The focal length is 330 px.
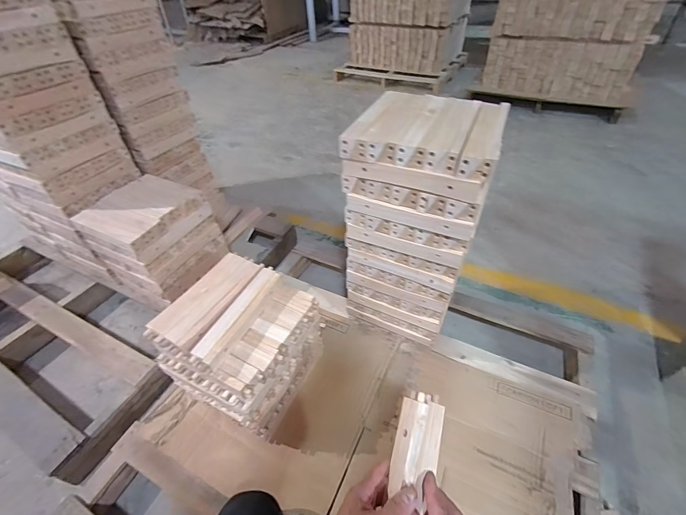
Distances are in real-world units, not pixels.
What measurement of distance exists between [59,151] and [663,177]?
2.638 metres

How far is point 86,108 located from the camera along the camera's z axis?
928mm

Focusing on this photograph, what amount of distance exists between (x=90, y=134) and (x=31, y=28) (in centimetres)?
26.0

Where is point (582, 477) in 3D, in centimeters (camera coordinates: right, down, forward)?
(50.1, 45.9, 69.0)

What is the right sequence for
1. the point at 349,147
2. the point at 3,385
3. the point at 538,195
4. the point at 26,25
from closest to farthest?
1. the point at 349,147
2. the point at 26,25
3. the point at 3,385
4. the point at 538,195

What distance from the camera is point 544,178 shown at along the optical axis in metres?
1.821

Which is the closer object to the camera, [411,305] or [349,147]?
[349,147]

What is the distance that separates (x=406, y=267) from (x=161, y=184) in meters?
0.829

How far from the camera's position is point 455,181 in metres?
0.551

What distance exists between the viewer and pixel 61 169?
0.932 meters

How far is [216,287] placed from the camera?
0.762 m

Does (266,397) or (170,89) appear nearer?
(266,397)

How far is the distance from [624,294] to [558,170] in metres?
0.928

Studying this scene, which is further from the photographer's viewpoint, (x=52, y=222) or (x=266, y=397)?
(x=52, y=222)

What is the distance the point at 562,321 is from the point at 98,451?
4.635 feet

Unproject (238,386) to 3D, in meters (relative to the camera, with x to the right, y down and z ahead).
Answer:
(-0.199, 0.244, 0.627)

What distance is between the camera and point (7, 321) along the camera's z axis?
123.1cm

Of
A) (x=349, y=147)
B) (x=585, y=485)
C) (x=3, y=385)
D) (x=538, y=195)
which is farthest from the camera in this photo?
(x=538, y=195)

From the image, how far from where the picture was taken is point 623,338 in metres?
1.020

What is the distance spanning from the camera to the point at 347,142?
592 mm

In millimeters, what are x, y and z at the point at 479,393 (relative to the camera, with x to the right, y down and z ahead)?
(339, 337, 821)

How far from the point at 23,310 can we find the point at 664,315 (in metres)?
2.117

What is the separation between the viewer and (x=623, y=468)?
2.584ft
